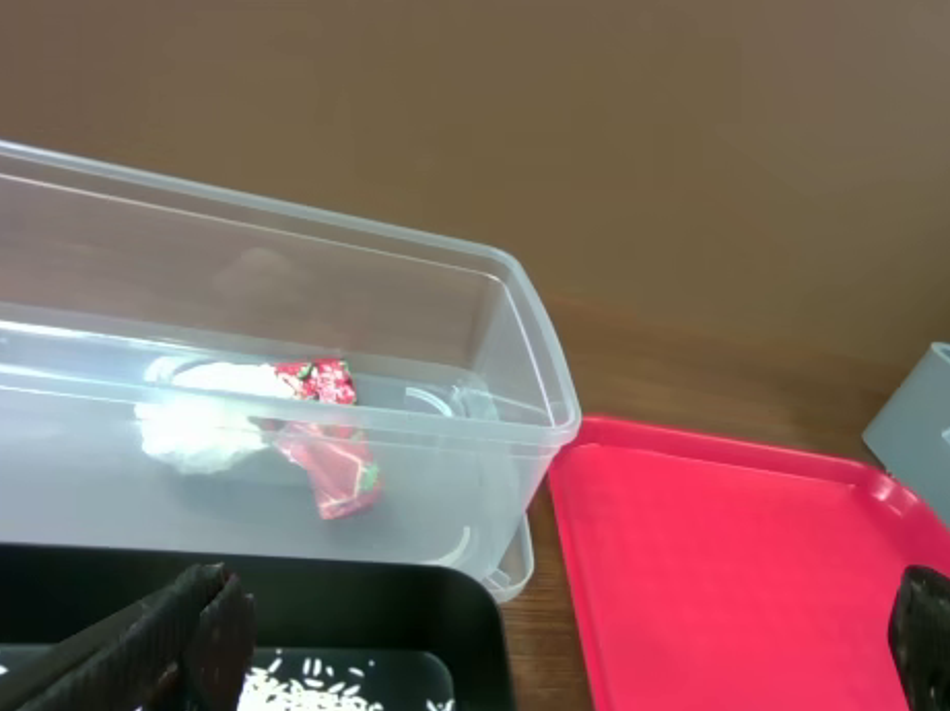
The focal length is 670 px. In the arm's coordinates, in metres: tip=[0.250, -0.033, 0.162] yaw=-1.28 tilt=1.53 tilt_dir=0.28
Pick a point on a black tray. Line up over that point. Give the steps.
Black tray: pixel (9, 598)
Going straight down, the gripper lands: below the image
Offset right in the image: about -0.147 m
Offset up in the image: about 0.088 m
Image right, in the arm's axes = (cos(yaw), sin(yaw)) = (cos(-1.28), sin(-1.28)) = (0.287, -0.958)
Image up, in the arm's axes = (-sin(yaw), cos(yaw)) = (0.958, 0.287)
Move = offset right * image right + offset up * image up = -0.147 * (0.287, -0.958) + 0.088 * (0.958, 0.287) = (0.042, 0.166) m
Goal = tip + move = (0.250, -0.033) + (0.042, 0.166) = (0.292, 0.133) m
Length of the move = sqrt(0.042^2 + 0.166^2) = 0.171 m
Lined up to begin with (within 0.02 m)? 0.171 >= 0.02, so no
